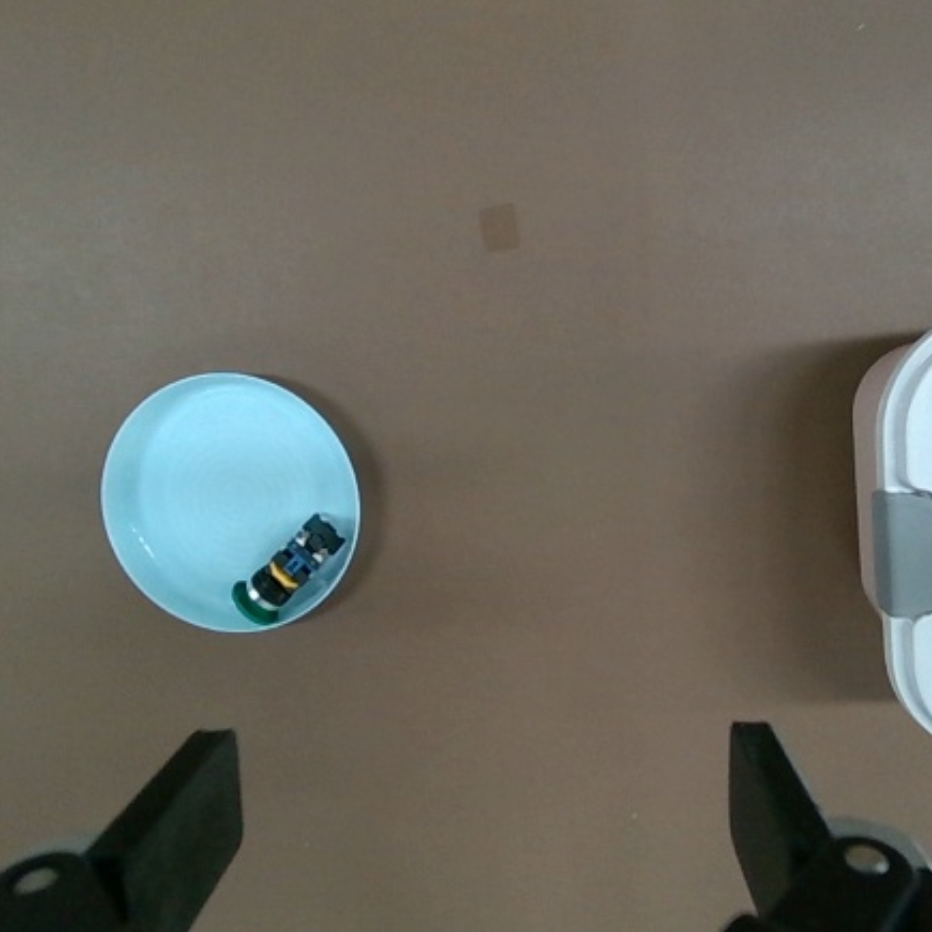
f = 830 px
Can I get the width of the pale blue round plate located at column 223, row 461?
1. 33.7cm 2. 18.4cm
2
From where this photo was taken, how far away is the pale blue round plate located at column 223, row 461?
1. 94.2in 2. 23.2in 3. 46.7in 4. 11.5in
2
